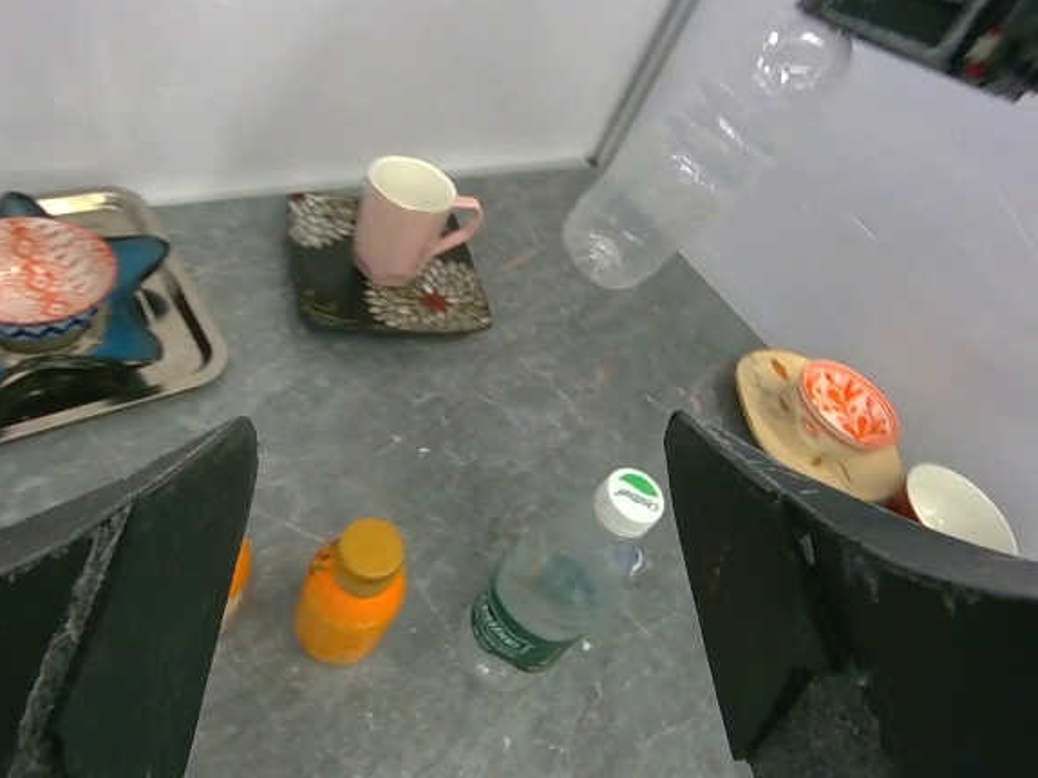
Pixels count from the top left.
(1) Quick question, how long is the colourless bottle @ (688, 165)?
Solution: 17.9 cm
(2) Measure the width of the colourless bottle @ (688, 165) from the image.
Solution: 6.1 cm
